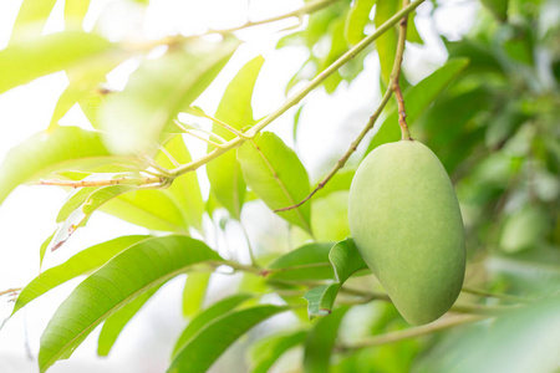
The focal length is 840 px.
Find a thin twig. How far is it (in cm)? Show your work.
Pixel: (415, 331)
Endpoints: (339, 349), (487, 316)
Span in the image = sqrt((487 - 339)**2 + (349 - 316)**2) = 152 px
Real span ~ 13.8 cm
Depth = focal length * real span / span in the image = 840 * 13.8 / 152 = 76.3 cm
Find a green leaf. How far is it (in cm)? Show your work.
Pixel: (238, 121)
Endpoints: (224, 207), (245, 64)
Span in the image = sqrt((245 - 224)**2 + (207 - 64)**2) = 145 px
Real span ~ 10.4 cm
Depth = focal length * real span / span in the image = 840 * 10.4 / 145 = 60.2 cm
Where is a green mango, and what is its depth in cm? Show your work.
Pixel: (410, 228)
Endpoints: (388, 143), (432, 320)
Span in the image = sqrt((432 - 388)**2 + (320 - 143)**2) = 182 px
Real span ~ 10.8 cm
Depth = focal length * real span / span in the image = 840 * 10.8 / 182 = 49.8 cm
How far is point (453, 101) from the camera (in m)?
0.844
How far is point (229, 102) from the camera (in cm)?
60.2
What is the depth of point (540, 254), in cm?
77.6
